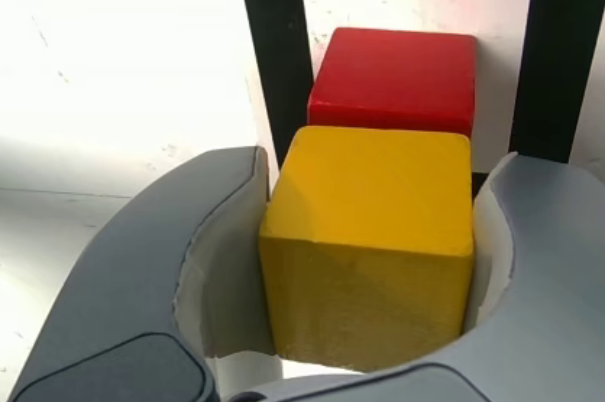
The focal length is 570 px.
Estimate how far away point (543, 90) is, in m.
0.164
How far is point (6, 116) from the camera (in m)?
0.232
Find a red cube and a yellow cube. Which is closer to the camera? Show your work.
Red cube: pixel (397, 80), depth ≈ 14.3 cm
Yellow cube: pixel (369, 242), depth ≈ 9.9 cm
Depths: 9.9 < 14.3
Answer: yellow cube
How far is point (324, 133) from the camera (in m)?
0.124
